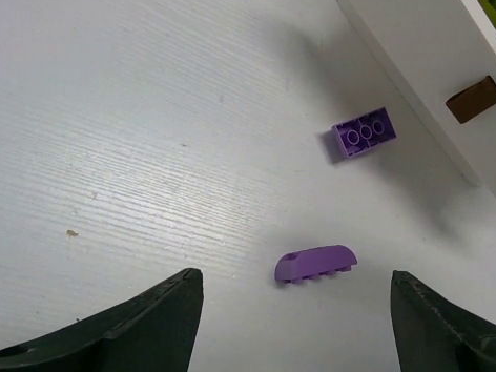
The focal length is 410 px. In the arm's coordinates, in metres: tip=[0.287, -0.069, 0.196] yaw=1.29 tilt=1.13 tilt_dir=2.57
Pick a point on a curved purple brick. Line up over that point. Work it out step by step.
Curved purple brick: pixel (304, 265)
Where the gripper would land: (176, 291)
Gap right in the image ≈ 0.089 m
Gap up in the image ≈ 0.020 m
Image right, in the arm's axes = (cos(yaw), sin(yaw)) = (cos(1.29), sin(1.29)) = (0.277, 0.961)
Image up, in the arm's axes = (-sin(yaw), cos(yaw)) = (-0.961, 0.277)
Move = gap right × image right + gap up × image up = 0.089 × (0.277, 0.961) + 0.020 × (-0.961, 0.277) = (0.005, 0.091) m
New position = tip + move = (0.287, -0.069) + (0.005, 0.091) = (0.292, 0.022) m
Length of the move = √(0.005² + 0.091²) = 0.091 m
Lined up to begin with (within 0.02 m)? 0.091 ≥ 0.02, so no
